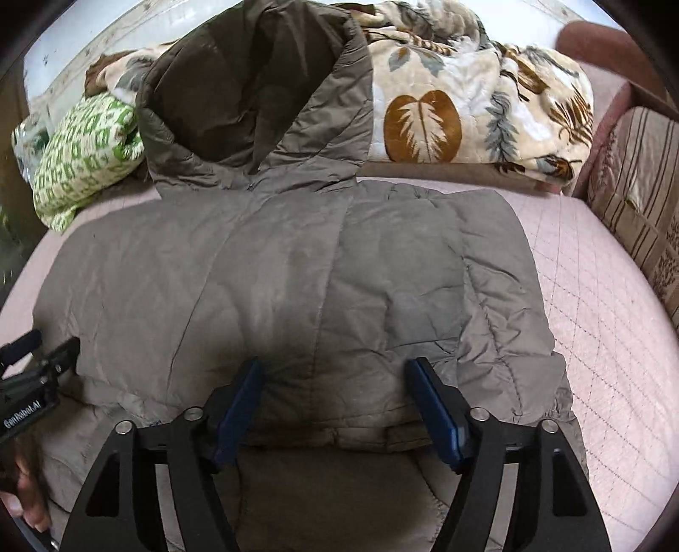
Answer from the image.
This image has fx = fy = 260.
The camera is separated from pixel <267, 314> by 0.120 meters.
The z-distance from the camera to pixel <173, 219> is 0.160 meters.
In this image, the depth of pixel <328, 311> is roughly 0.119 meters.
